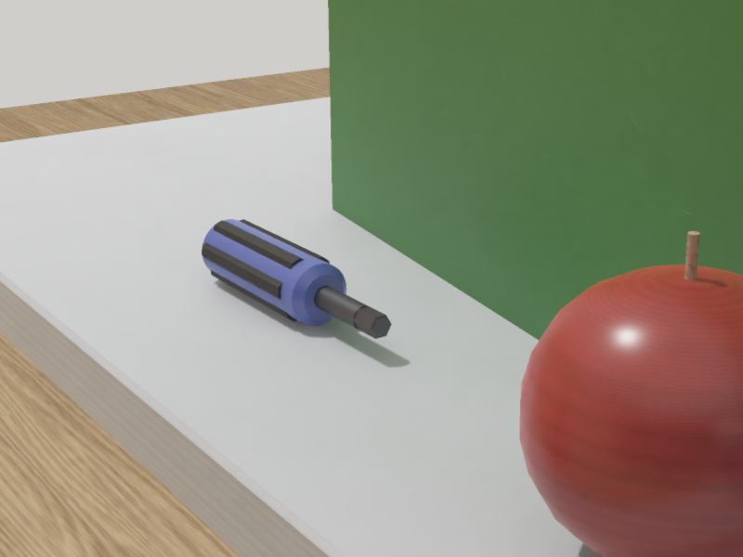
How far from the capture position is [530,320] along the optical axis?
0.435 meters

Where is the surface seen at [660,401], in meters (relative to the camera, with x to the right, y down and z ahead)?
(0.057, 0.024, 0.260)

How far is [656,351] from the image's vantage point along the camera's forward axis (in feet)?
0.866

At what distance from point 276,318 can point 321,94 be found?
455.1 centimetres

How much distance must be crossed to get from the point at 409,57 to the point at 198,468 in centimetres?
19.1

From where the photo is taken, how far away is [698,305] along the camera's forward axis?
10.65 inches

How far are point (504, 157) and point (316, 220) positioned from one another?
0.147 m

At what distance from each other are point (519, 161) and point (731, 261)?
105mm

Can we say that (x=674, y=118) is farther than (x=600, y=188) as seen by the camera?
No

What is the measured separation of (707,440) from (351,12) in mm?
314

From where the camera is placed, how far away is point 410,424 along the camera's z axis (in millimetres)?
373

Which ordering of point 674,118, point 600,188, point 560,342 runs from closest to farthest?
1. point 560,342
2. point 674,118
3. point 600,188

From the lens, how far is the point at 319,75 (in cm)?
530.4

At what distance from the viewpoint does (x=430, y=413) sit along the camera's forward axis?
14.95 inches

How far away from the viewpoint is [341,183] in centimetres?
56.6

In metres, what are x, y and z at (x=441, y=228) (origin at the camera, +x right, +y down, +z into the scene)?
(0.026, -0.018, 0.485)

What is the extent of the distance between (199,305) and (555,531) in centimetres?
19.0

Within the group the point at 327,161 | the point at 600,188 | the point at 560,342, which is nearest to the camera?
the point at 560,342

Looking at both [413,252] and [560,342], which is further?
[413,252]

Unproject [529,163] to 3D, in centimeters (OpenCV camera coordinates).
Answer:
(5.1, -3.7, 42.1)

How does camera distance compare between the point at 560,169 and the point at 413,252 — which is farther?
the point at 413,252

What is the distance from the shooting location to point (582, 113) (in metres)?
0.389

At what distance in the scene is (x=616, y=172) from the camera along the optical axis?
1.239ft
